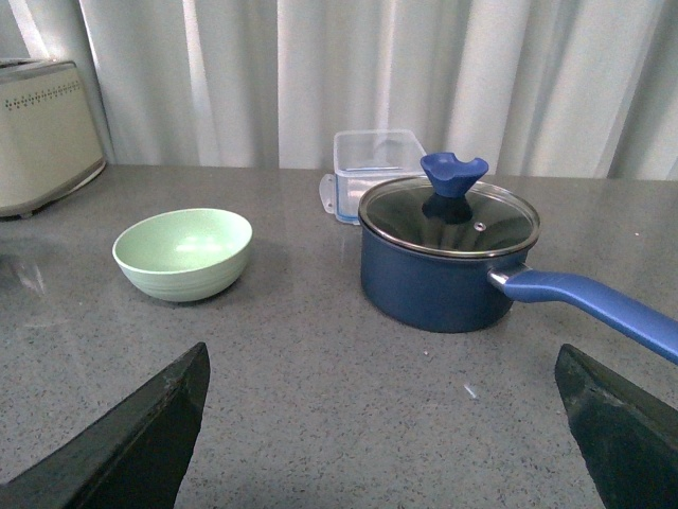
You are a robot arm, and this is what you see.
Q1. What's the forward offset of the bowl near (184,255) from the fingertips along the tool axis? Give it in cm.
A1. 34.6 centimetres

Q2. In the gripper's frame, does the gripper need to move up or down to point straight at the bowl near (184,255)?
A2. down

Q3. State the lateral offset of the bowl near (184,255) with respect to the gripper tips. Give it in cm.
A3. left by 18.8 centimetres

